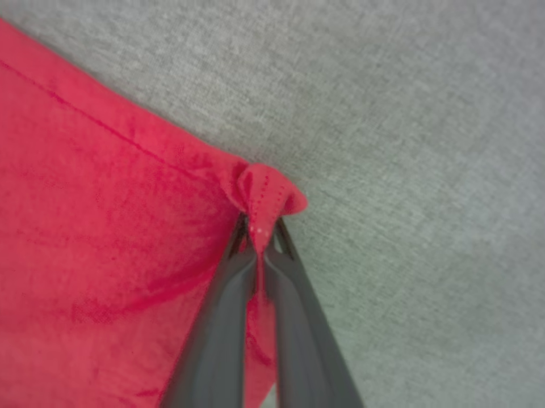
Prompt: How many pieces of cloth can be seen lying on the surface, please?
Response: There is one piece of cloth.

Prompt: Depth of the red hem at pixel x=264, y=192 from the viewer?
Response: Around 8.5 centimeters.

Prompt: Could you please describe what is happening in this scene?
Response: A dark gripper reaches in from the bottom of the view and pinches the corner of a red cloth, bunching the fabric between its tips. The cloth lies over the left side of a plain grey, finely speckled surface.

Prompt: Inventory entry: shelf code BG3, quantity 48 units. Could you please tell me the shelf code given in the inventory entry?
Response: The shelf code is BG3.

Prompt: Less than 20 centimeters between the lens and the spot at pixel x=70, y=188?
Response: yes

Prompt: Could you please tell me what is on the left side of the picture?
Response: A red cloth

